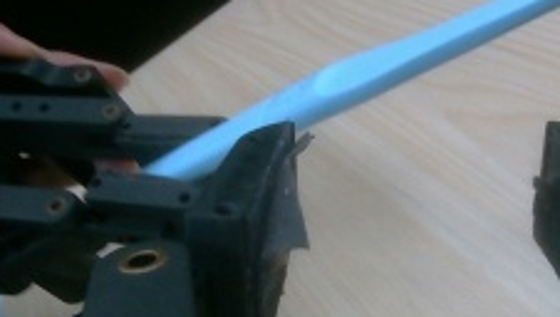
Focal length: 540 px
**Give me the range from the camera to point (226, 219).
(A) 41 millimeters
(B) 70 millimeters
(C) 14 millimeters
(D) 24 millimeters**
(B) 70 millimeters

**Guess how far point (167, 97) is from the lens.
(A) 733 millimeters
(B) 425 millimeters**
(B) 425 millimeters

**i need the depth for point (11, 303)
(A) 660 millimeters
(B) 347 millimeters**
(B) 347 millimeters

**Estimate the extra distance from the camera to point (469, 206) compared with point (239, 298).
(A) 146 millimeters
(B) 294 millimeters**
(A) 146 millimeters

